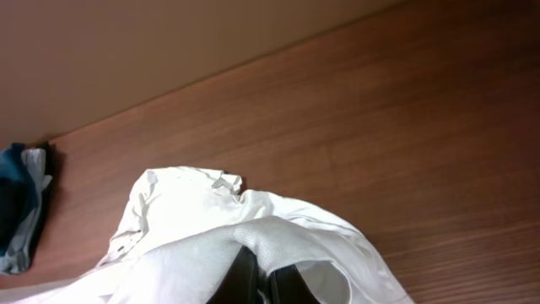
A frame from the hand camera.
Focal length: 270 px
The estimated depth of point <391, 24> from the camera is 621 mm.
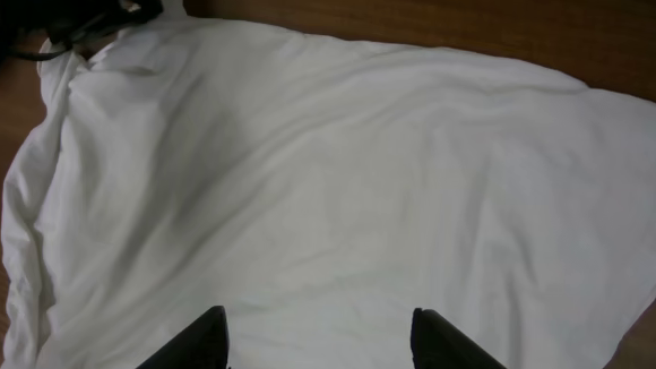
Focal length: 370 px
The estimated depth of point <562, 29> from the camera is 321 mm.
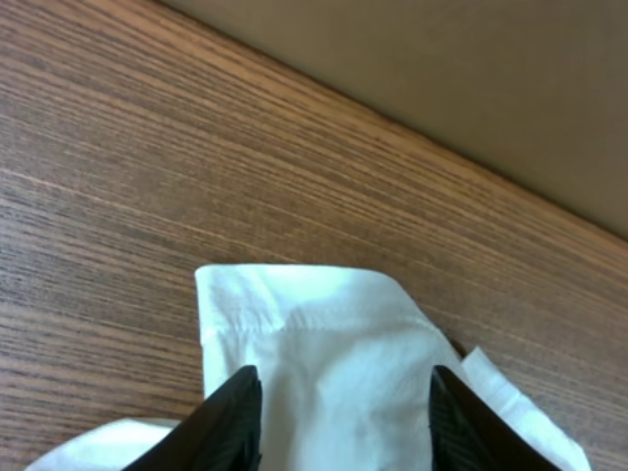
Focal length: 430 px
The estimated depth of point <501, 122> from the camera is 146 mm.
